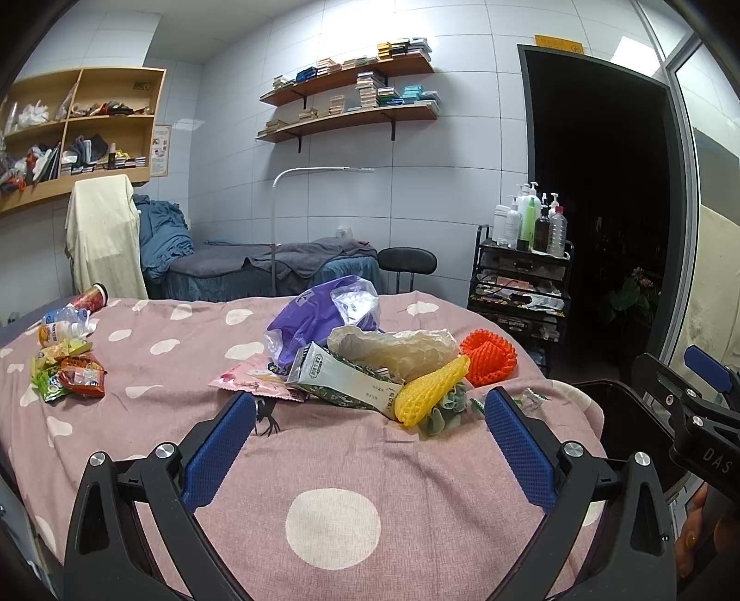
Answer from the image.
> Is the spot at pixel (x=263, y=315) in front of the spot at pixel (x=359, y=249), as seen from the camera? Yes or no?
Yes.
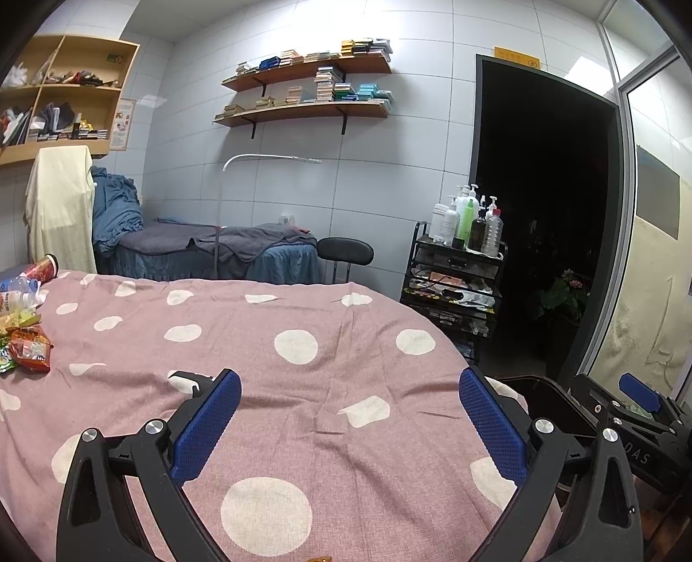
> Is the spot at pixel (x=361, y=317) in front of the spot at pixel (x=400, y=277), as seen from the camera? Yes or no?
Yes.
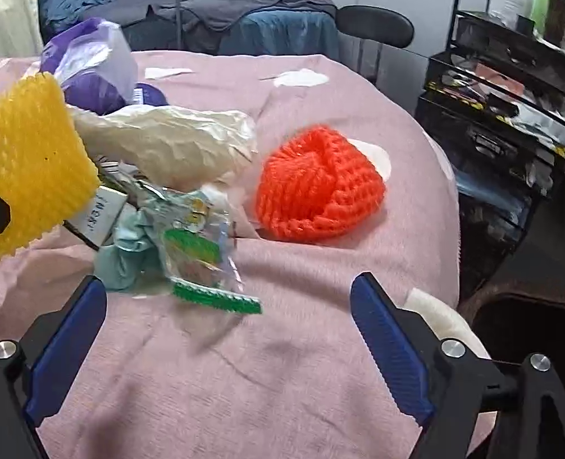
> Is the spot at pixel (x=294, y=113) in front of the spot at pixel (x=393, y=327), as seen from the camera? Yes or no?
No.
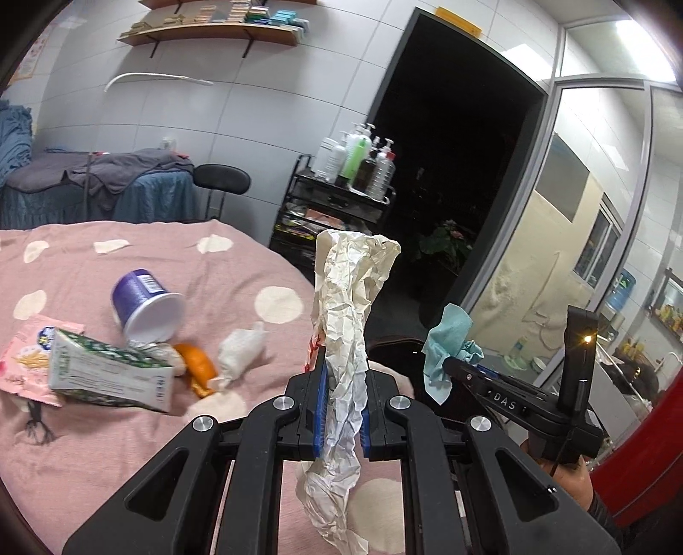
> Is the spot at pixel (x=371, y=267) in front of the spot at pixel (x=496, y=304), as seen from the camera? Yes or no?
Yes.
